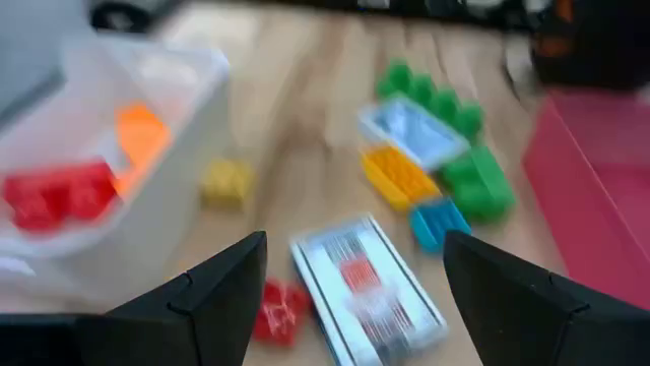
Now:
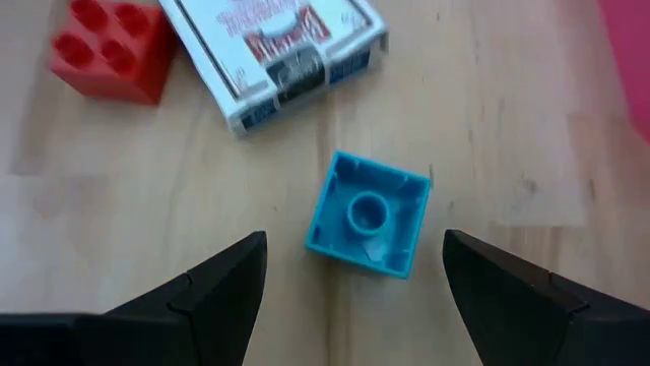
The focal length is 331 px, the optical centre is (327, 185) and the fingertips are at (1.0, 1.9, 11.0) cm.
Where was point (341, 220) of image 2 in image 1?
out of view
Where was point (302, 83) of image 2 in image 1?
[396, 362]
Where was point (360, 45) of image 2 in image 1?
[434, 339]
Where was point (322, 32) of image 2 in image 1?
[410, 327]
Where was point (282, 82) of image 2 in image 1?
[386, 362]
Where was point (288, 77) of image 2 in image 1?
[389, 358]
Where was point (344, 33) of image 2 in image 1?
[424, 329]
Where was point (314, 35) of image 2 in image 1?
[405, 329]
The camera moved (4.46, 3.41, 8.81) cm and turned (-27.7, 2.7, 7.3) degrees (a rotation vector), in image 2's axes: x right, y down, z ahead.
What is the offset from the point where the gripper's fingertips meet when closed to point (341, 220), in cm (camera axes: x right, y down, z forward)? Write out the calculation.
In image 1: out of view, so can't triangulate
Estimated depth ≈ 11.9 cm
Right of the camera = (x - centre x) * depth / focal length = (341 - 327) * 11.9 / 331 = 0.5 cm
Down from the camera = (y - centre y) * depth / focal length = (220 - 185) * 11.9 / 331 = 1.3 cm
From the fingertips = (right, down, depth) - fingertips = (0.5, 1.3, 11.9) - (1.0, 1.9, 11.0) = (-0.5, -0.6, 0.9) cm
If I closed now, would that point be between the fingertips? maybe
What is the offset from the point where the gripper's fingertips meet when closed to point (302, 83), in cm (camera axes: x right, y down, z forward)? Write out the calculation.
In image 1: (396, 362)
Lens distortion: small
With the camera's turn undone = (396, 362) rotated by (27.7, -2.7, -7.3) degrees = (382, 179)
Disparity in y = 179 - 83 = 96 px
Pixels from centre = 179 - 185 = -6 px
Depth = (focal length * move down - pixels from centre * move ahead) / disparity = (331 * 3.41 - (-6) * 8.81) / 96 = (1128.71 - (-52.86)) / 96 = 1181.57 / 96 = 12.3 cm
Right of the camera = (x - centre x) * depth / focal length = (302 - 327) * 12.3 / 331 = -0.9 cm
Down from the camera = (y - centre y) * depth / focal length = (83 - 185) * 12.3 / 331 = -3.8 cm
From the fingertips = (right, down, depth) - fingertips = (-0.9, -3.8, 12.3) - (1.0, 1.9, 11.0) = (-1.9, -5.7, 1.3) cm
If I closed now, would that point be between the fingertips? no
